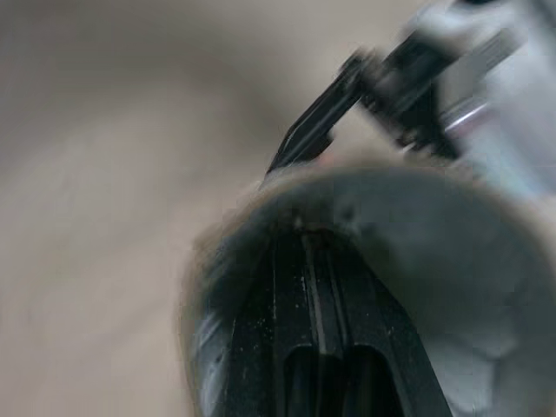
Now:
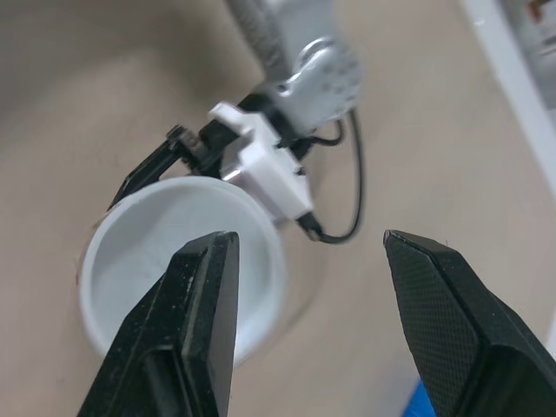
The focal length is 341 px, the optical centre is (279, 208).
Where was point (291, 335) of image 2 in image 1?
out of view
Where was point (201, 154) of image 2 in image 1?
moved
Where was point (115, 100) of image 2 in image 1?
[26, 206]
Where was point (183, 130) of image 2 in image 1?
moved
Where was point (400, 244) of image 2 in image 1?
on the gripper
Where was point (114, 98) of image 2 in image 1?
[23, 203]
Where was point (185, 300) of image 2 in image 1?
on the gripper
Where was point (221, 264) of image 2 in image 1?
on the gripper
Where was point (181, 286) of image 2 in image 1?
on the gripper
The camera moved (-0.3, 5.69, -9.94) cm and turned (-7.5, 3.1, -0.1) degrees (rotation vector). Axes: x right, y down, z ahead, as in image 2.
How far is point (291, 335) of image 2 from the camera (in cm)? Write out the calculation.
Match in image 1: out of view, so can't triangulate
Depth by eye ≈ 30.3 cm
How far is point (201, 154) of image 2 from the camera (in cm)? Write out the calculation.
Match in image 1: it moved, so can't triangulate
Depth by eye ≈ 20.1 cm
